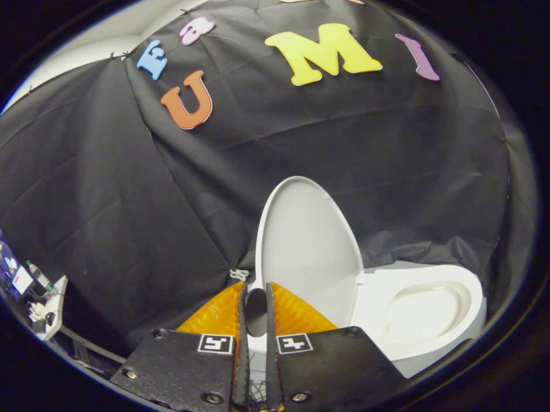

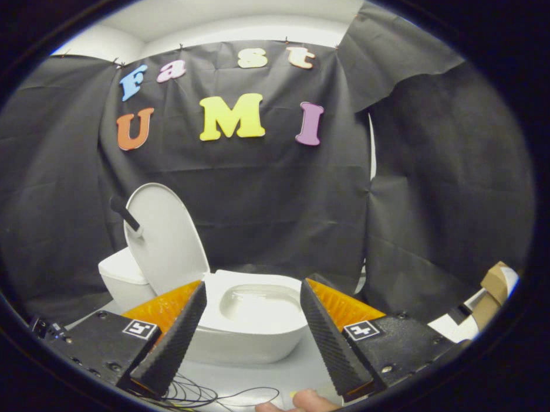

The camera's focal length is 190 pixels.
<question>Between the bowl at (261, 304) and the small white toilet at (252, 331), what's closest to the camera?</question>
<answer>The small white toilet is closest.</answer>
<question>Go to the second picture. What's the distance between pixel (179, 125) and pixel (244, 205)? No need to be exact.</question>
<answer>Approximately 75 cm.</answer>
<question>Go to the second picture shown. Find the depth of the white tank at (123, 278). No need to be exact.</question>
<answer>Estimated at 31 cm.</answer>
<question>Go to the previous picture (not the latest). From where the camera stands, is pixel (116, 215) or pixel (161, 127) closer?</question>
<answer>Pixel (116, 215), I think.</answer>
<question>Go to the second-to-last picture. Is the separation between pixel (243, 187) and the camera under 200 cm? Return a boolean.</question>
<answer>true</answer>
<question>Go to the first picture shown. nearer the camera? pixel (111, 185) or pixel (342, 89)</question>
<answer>That would be pixel (342, 89).</answer>
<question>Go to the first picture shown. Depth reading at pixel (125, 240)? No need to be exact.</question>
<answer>About 76 cm from the camera.</answer>
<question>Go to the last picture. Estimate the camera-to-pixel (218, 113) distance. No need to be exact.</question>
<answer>It's about 101 cm away.</answer>
